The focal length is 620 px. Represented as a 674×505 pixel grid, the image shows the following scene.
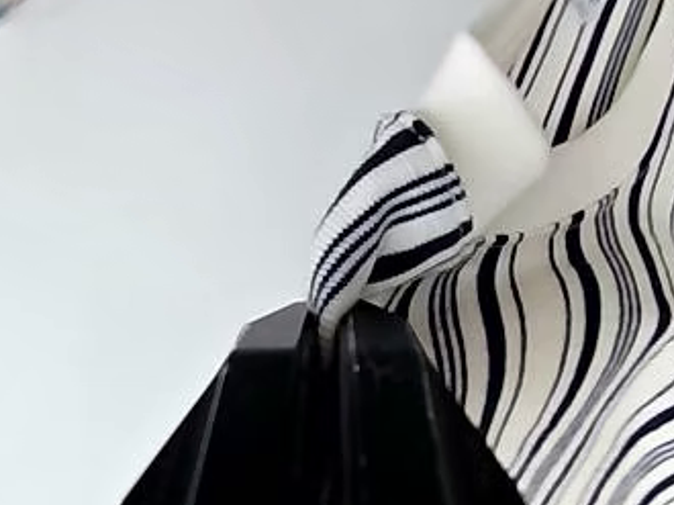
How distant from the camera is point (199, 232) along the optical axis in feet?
0.94

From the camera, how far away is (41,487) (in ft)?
0.69

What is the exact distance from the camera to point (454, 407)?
69 mm

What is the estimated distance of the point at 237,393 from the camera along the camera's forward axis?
0.231 ft

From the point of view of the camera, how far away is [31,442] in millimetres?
223

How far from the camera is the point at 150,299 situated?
0.26 meters

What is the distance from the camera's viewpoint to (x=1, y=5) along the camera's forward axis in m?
0.48

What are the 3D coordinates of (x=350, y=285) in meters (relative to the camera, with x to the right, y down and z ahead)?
(0.002, 0.005, 0.084)

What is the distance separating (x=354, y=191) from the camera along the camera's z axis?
87mm

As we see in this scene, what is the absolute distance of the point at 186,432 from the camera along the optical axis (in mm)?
67
